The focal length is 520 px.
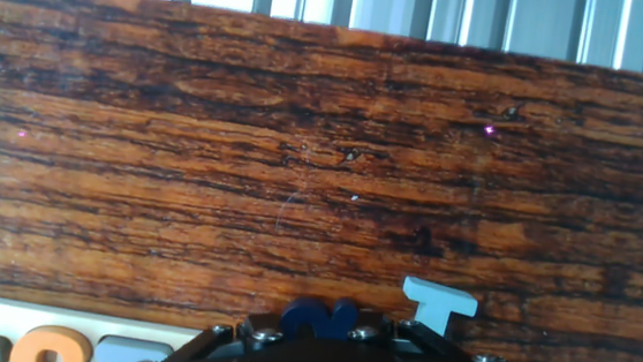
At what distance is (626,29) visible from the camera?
0.865 ft

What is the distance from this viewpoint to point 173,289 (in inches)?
10.45

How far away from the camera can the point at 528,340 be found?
26.7 cm

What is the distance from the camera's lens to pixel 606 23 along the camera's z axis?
26.3cm

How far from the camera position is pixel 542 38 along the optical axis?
263mm

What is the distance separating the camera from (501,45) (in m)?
0.263

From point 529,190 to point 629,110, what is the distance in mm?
65

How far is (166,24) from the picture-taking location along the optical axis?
0.857ft

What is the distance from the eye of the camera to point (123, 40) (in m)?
0.261

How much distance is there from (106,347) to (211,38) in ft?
0.518

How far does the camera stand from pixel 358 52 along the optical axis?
26.2 centimetres

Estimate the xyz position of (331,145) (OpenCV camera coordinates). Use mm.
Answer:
(5, -18, 264)

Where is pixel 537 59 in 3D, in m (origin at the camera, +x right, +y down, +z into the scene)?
(0.109, -0.062, 0.263)

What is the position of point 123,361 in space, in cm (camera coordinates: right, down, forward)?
(-9.4, 8.6, 25.0)

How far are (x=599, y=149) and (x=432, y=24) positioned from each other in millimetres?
106

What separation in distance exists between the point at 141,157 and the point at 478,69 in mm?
176

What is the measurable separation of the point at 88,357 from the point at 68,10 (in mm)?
170

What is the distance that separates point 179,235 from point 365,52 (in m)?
0.132
